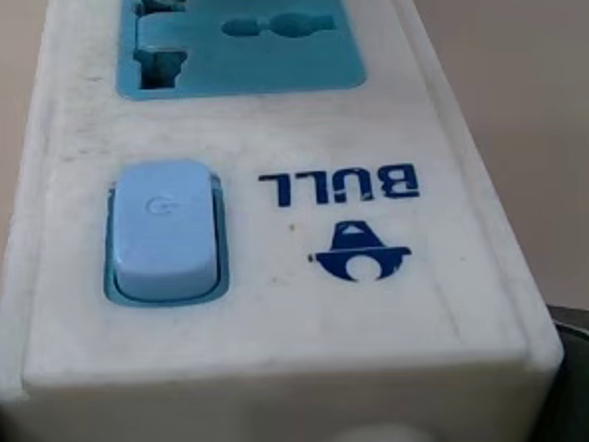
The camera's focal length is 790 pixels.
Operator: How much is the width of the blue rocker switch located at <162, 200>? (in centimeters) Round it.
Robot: I'd estimate 1 cm.
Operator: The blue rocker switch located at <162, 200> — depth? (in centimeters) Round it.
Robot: Estimated at 8 cm.
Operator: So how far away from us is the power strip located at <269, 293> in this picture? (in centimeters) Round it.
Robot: 8 cm from the camera.
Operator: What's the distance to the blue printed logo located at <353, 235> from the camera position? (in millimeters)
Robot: Maybe 81 mm.
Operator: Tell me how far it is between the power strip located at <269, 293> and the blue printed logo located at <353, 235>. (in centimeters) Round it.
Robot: Straight line: 1 cm.
